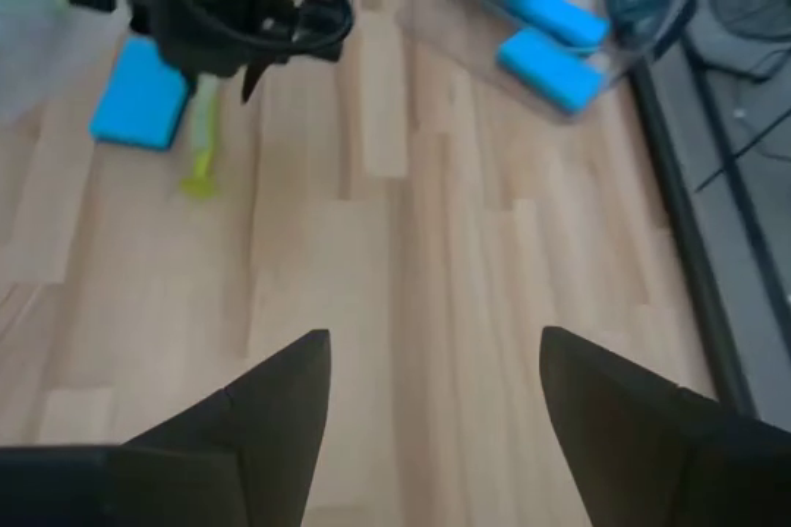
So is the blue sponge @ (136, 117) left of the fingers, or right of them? That's left.
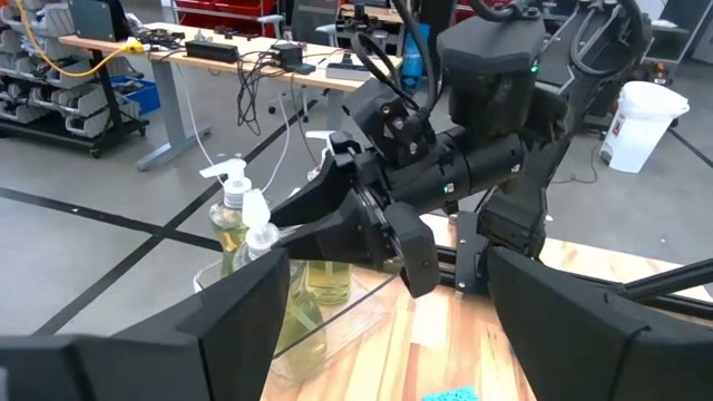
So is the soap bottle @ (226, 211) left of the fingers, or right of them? That's left.
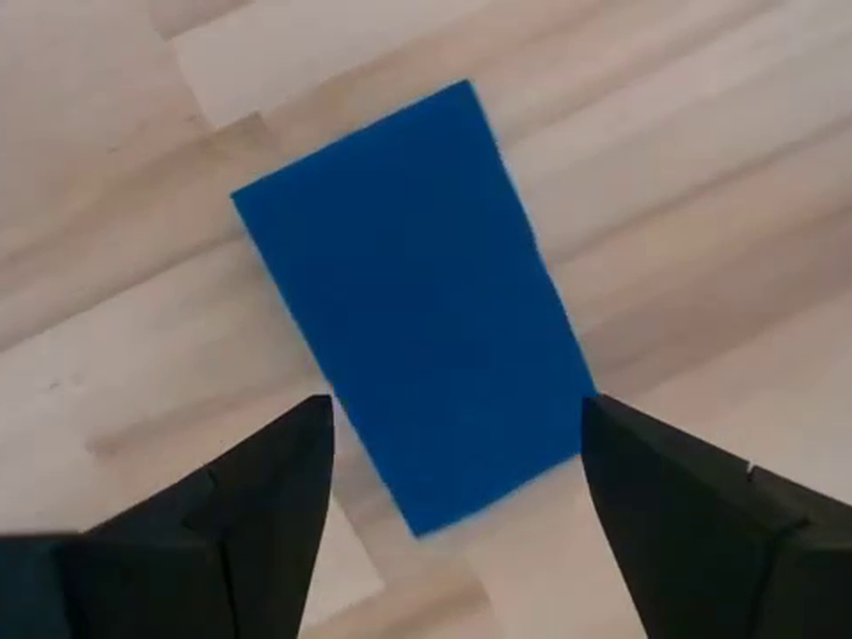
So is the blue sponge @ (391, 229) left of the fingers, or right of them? That's left.
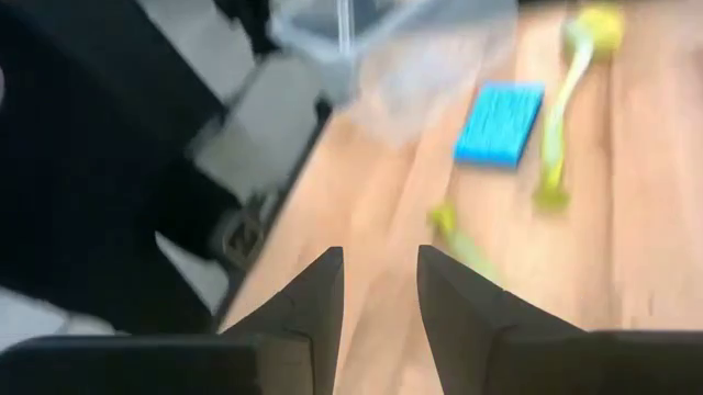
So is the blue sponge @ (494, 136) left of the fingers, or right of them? That's right.
